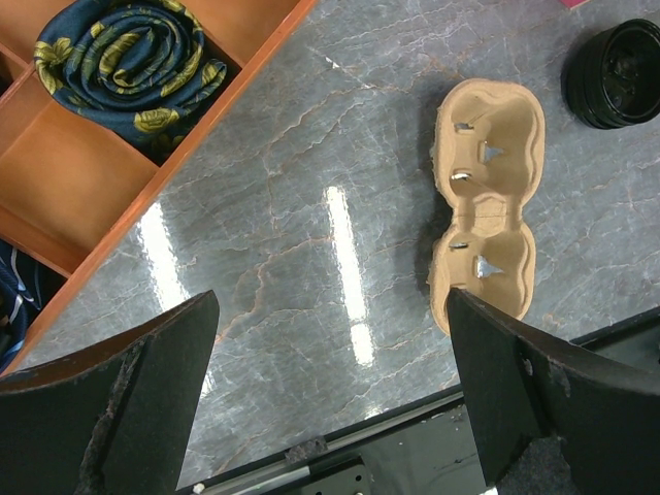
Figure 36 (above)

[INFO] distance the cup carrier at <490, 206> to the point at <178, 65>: 25.3 cm
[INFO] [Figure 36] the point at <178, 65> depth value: 24.0 cm
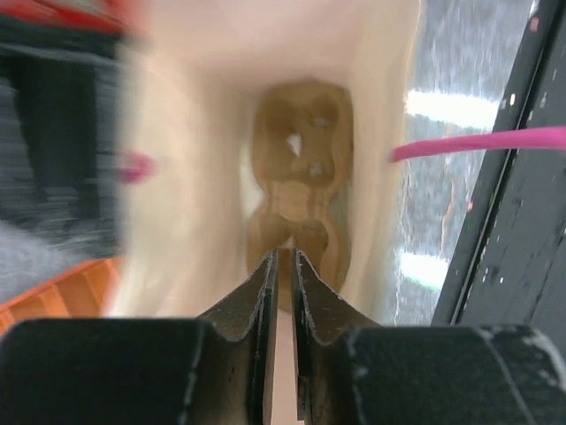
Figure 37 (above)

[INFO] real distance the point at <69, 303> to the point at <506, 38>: 54.9 cm
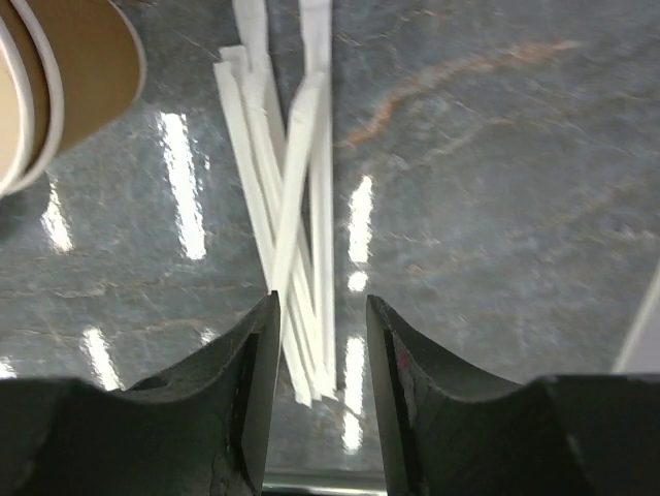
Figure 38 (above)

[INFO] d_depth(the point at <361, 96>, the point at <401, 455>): 11.3 cm
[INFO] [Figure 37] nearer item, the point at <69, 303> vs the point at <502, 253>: The point at <502, 253>
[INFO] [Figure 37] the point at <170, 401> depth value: 2.9 cm
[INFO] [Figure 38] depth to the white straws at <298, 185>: 22.0 cm
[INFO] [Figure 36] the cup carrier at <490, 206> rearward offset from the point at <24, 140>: 7.4 cm
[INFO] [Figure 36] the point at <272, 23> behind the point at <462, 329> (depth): 16.5 cm
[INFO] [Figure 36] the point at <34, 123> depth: 26.2 cm
